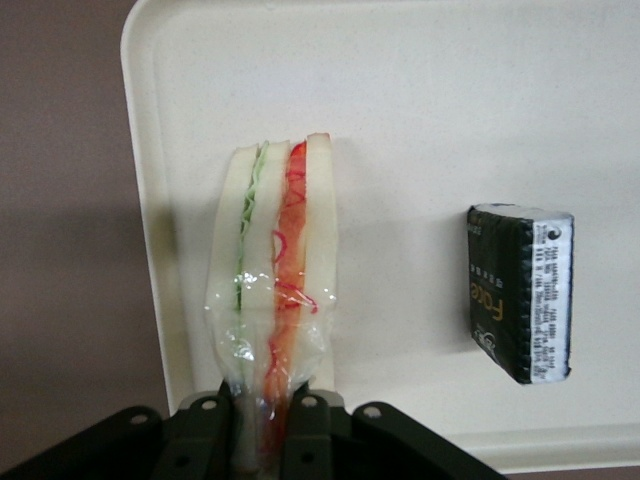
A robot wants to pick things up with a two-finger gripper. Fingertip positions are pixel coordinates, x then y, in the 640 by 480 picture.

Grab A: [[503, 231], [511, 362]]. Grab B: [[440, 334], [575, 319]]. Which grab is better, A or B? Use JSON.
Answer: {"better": "B", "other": "finger_hits_object"}

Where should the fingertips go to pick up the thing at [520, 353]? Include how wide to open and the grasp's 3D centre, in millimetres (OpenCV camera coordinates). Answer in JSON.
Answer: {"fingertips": [[430, 293], [584, 265]], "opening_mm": 77, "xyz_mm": [91, 17, 190]}

